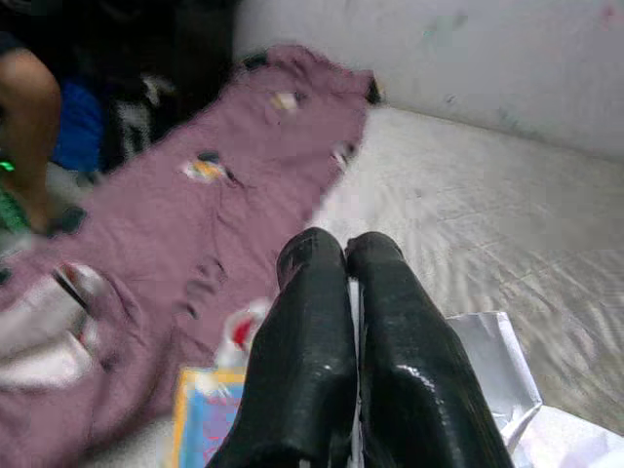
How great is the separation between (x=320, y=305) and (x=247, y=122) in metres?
0.959

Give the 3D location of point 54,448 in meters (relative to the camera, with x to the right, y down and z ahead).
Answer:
(-0.210, 0.176, 0.319)

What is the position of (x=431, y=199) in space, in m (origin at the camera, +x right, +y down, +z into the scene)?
(0.254, -0.067, 0.839)

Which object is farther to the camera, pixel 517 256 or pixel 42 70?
pixel 42 70

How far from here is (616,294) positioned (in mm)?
685

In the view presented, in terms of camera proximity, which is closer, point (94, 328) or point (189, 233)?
point (94, 328)

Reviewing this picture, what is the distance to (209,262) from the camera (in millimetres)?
553

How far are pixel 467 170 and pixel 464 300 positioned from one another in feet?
1.657

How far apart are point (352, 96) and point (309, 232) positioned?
4.041 ft

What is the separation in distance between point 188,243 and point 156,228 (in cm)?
6.6

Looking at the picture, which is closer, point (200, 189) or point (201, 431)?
point (201, 431)

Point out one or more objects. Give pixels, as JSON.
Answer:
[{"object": "white crumpled sheet", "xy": [492, 356]}]

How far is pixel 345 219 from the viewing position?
2.365 feet

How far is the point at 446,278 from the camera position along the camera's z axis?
0.630 m

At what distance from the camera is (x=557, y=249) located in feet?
2.530

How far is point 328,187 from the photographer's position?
0.789 meters

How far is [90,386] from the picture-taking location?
14.65 inches

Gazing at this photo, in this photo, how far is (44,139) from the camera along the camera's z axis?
0.934 metres
